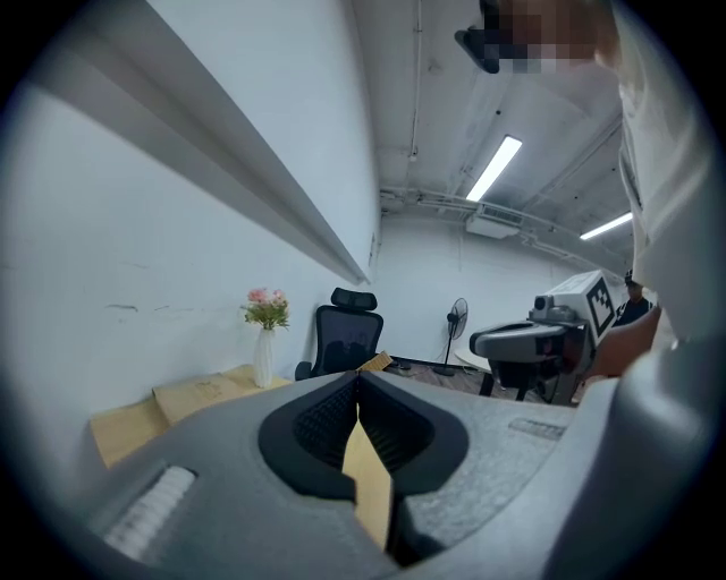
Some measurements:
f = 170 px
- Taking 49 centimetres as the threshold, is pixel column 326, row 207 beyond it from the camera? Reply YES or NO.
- YES
